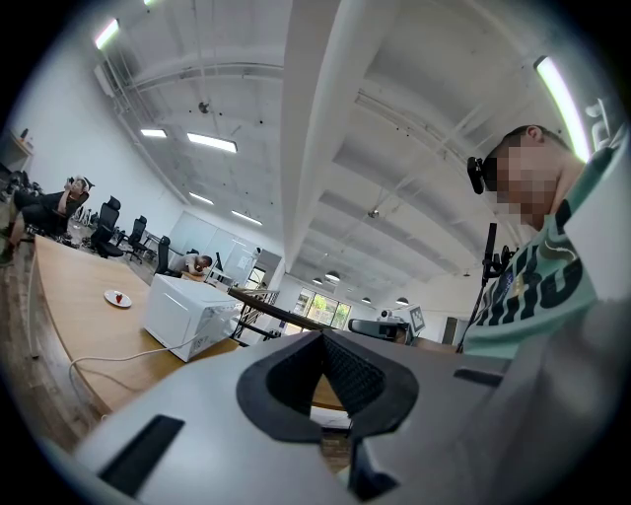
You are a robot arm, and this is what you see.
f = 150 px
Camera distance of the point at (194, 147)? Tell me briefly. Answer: It's roughly 3.10 meters from the lens.
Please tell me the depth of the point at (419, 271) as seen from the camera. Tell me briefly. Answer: Roughly 5.29 meters.
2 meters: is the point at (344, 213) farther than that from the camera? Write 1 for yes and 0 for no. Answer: 1
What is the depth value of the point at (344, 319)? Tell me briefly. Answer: Roughly 6.43 meters from the viewpoint.
